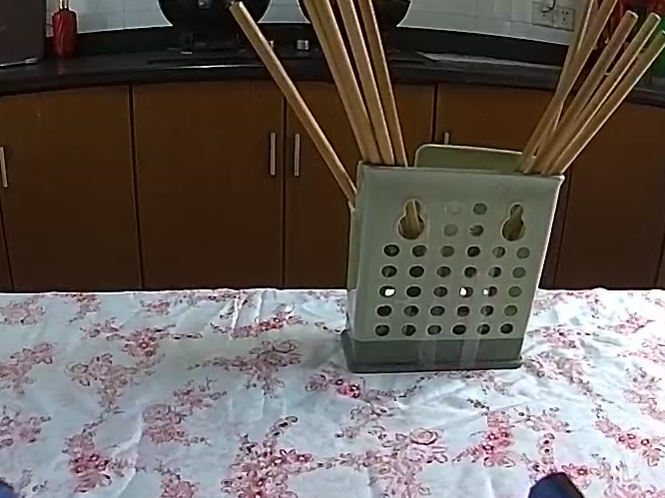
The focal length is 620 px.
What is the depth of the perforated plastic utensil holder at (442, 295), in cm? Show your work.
True size ≈ 15.7 cm
Edge pixels: (444, 369), (460, 146)
Size in pixels = √((460 - 444)² + (369 - 146)²) = 224 px
Distance from the camera = focal length · true size / size in pixels = 620 · 15.7 / 224 = 43.5 cm
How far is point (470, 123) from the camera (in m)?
1.48
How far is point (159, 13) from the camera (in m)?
1.84
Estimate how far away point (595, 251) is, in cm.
164.4
